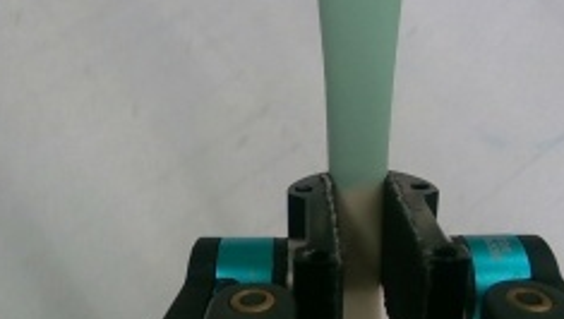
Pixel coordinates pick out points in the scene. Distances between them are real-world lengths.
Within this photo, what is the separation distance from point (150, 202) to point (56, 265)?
3.9 centimetres

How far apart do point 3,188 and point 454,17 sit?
0.19m

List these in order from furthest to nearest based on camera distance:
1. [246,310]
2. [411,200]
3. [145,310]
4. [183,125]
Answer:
[183,125]
[145,310]
[411,200]
[246,310]

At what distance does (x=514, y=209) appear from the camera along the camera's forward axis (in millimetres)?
192

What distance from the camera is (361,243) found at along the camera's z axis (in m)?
0.10

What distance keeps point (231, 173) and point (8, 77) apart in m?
0.10

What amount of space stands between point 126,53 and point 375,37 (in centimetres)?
16.2

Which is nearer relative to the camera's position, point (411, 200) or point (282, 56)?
point (411, 200)

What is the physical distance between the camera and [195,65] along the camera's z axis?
218 millimetres

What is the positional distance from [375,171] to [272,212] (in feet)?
0.33

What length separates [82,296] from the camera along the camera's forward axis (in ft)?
0.59

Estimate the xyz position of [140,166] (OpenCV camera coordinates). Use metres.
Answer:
(-0.053, 0.003, 0.200)

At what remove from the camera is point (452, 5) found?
0.23 meters

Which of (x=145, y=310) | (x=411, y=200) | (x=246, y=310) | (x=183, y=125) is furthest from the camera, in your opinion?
(x=183, y=125)

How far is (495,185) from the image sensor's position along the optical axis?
0.20 m

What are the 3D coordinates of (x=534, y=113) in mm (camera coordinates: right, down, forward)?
(102, -18, 208)

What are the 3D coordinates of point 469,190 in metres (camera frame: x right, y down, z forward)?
(0.071, 0.012, 0.195)

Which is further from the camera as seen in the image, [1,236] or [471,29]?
[471,29]

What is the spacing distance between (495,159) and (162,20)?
0.486ft

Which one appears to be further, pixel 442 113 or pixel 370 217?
pixel 442 113

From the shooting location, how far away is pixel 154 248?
0.19m

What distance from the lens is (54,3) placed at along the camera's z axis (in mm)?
231

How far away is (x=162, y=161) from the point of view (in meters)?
0.20
